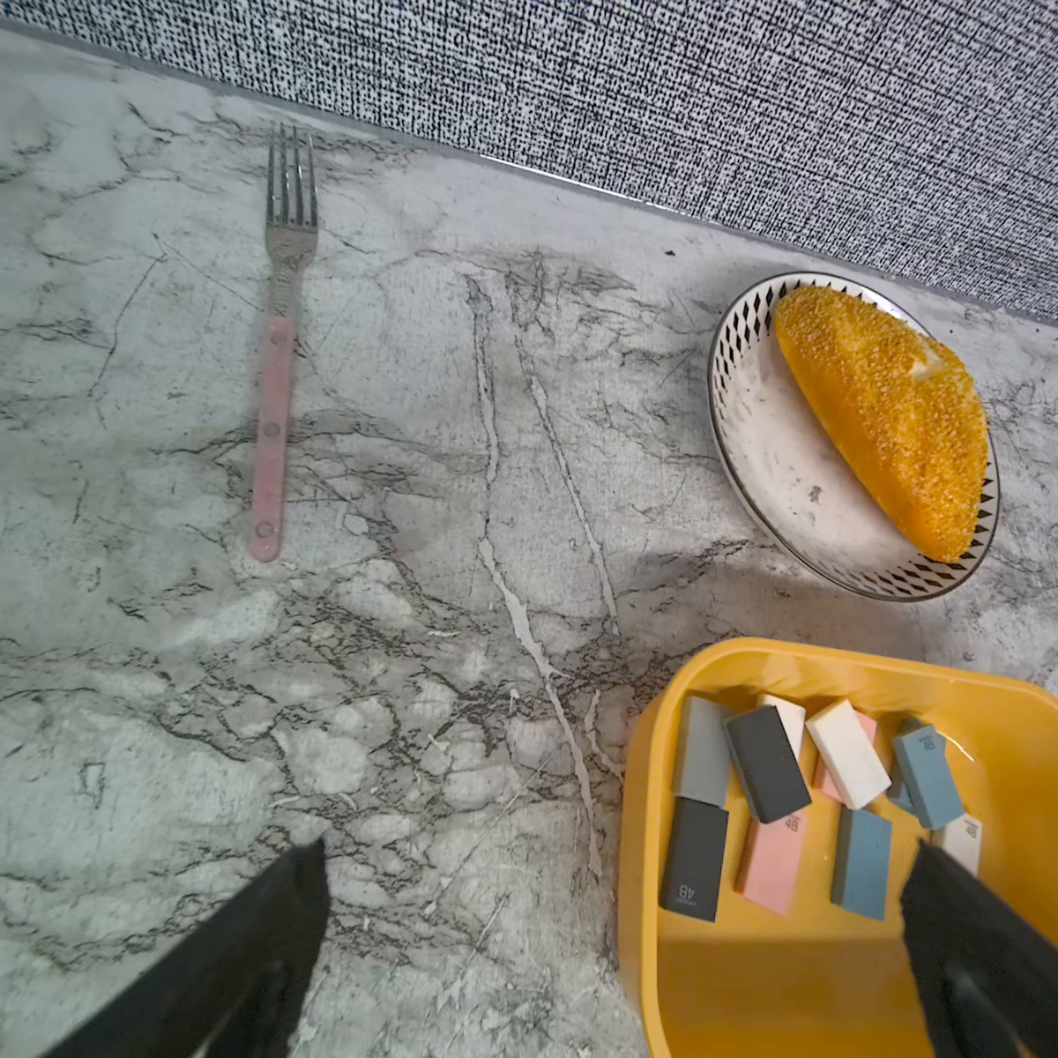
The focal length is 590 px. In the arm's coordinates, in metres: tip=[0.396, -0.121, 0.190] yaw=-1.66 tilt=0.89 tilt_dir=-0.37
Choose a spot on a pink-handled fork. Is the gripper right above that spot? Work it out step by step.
Pink-handled fork: pixel (272, 430)
Going straight down, the gripper lands at: (466, 822)
Error right in the picture ≈ -0.100 m
Error up in the picture ≈ 0.155 m
Picture right, in the arm's axes = (cos(yaw), sin(yaw)) = (cos(-1.66), sin(-1.66)) = (-0.089, -0.996)
Picture up, in the arm's axes = (-sin(yaw), cos(yaw)) = (0.996, -0.089)
Move = error right * picture right + error up * picture up = -0.100 * (-0.089, -0.996) + 0.155 * (0.996, -0.089) = (0.163, 0.086) m
Target = tip + move = (0.396, -0.121) + (0.163, 0.086) = (0.559, -0.035) m
Distance to move = sqrt(0.163^2 + 0.086^2) = 0.184 m
Lined up (within 0.02 m)? 0.184 >= 0.02, so no
